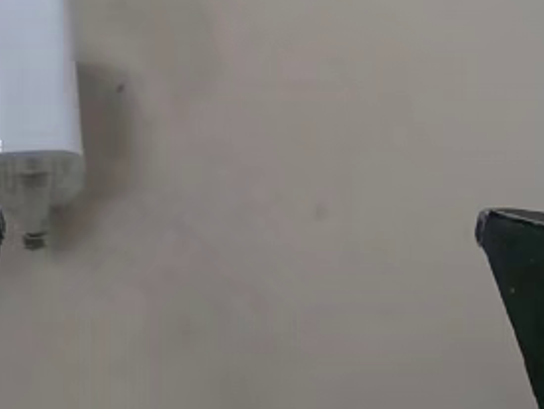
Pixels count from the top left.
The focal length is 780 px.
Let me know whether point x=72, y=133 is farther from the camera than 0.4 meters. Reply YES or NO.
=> NO
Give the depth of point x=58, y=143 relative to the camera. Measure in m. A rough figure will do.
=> 0.16 meters
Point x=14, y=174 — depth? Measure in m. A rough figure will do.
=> 0.17 meters
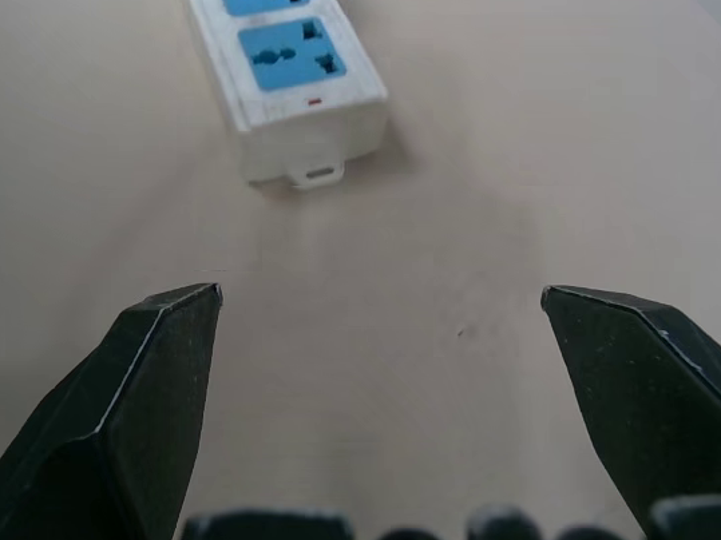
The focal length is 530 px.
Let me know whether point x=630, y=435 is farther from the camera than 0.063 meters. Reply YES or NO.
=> YES
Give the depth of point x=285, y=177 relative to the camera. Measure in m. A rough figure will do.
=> 0.20 meters
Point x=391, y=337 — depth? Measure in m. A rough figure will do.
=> 0.17 meters
